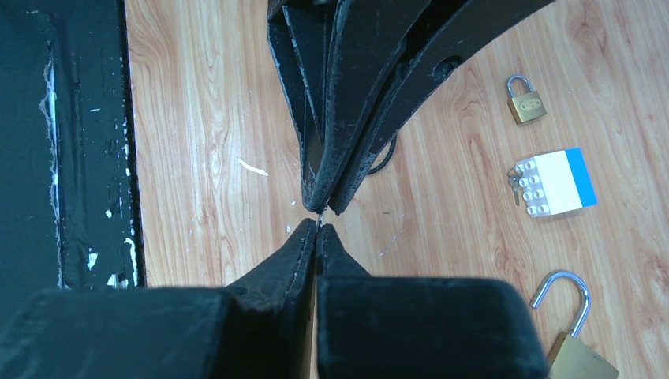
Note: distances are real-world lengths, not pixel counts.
[request] How far is point <177, 65> to point <607, 265>? A rough figure will do.
[reply] 0.52 m
[request] What's the z-distance of point <607, 265> from the camera? A rough figure will do.
[reply] 0.38 m
[request] Report the depth value at point <177, 65>. A rough figure will do.
[reply] 0.35 m
[request] Quick one: depth of point <511, 200>? A rough figure will do.
[reply] 0.38 m
